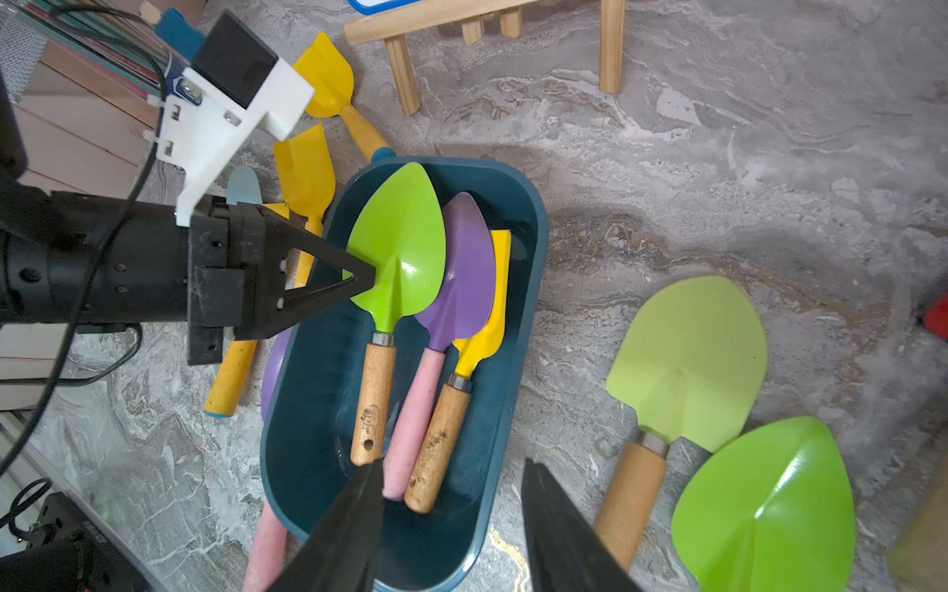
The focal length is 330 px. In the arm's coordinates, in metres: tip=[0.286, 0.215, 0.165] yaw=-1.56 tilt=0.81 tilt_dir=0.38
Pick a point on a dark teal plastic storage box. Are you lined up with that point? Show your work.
Dark teal plastic storage box: at (429, 549)
Where the gripper would land, going straight down: (534, 428)
Error right in the image ~ -0.064 m
Error up in the image ~ -0.066 m
Image right, in the arm's axes = (cos(yaw), sin(yaw)) = (cos(-1.56), sin(-1.56)) = (0.011, -1.000)
Image up, in the arm's axes = (-sin(yaw), cos(yaw)) = (1.000, 0.011)
Move = error right * image right + error up * image up = -0.064 * (0.011, -1.000) + (-0.066) * (1.000, 0.011) = (-0.067, 0.063) m
Target = tip + move = (0.286, 0.215) + (-0.067, 0.063) = (0.219, 0.278) m
Distance to move = sqrt((-0.067)**2 + 0.063**2) = 0.092 m
Lined up (within 0.02 m)? 0.092 >= 0.02, so no
